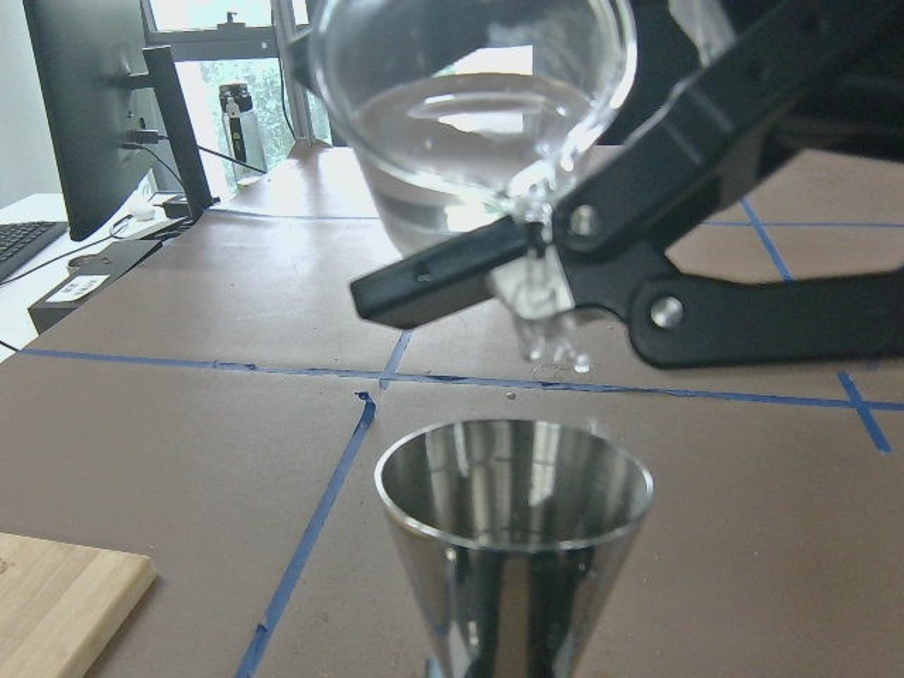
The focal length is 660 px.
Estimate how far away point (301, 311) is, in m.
0.73
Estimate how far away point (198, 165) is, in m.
1.07
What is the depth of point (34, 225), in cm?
128.5
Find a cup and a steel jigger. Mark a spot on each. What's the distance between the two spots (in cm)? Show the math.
Cup: pixel (465, 127), depth ~ 15.0 cm
Steel jigger: pixel (513, 558), depth ~ 15.4 cm
Gap in the image plane ~ 10.0 cm
Depth gap = 15.4 - 15.0 = 0.4 cm
Straight-line distance = sqrt(gap in the image plane**2 + depth gap**2) = sqrt(10.0**2 + 0.4**2) = 10.0 cm
